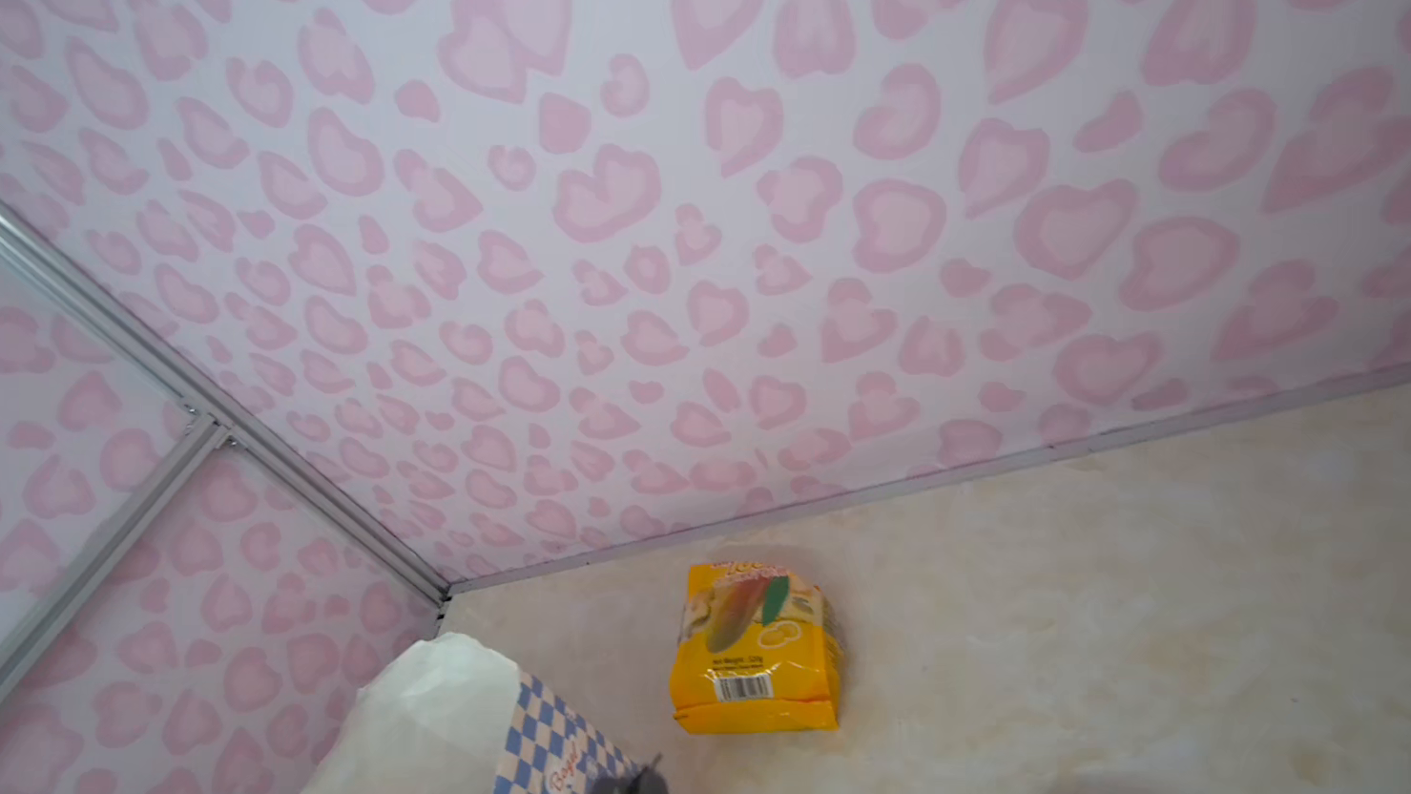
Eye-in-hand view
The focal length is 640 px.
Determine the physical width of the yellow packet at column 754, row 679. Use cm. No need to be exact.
13 centimeters
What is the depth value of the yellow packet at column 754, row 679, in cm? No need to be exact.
51 centimeters
